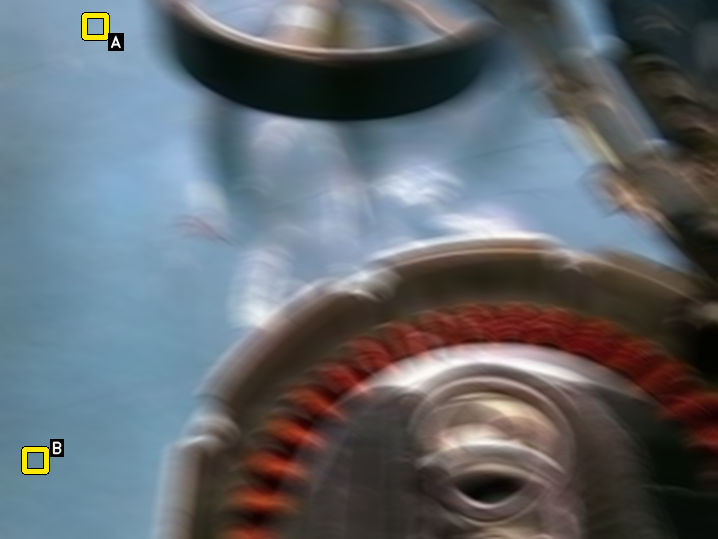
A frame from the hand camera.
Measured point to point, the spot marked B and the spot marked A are fourteen centimetres apart.
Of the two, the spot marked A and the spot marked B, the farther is the spot marked A.
